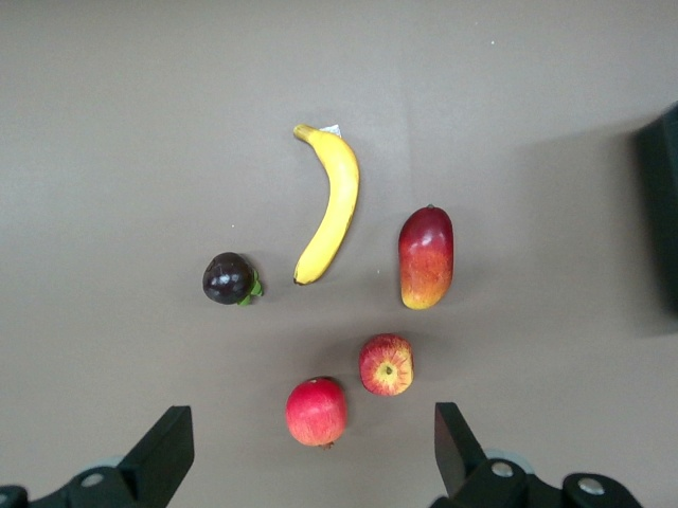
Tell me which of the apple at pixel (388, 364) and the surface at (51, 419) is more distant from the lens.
the surface at (51, 419)
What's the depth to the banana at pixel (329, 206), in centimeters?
It's about 48 cm away.
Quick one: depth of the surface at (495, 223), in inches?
The camera is 20 in from the surface at (495, 223).
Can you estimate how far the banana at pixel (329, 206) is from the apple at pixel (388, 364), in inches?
~8 in
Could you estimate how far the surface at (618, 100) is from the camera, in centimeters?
The camera is 47 cm from the surface at (618, 100).
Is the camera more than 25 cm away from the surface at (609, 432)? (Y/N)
Y
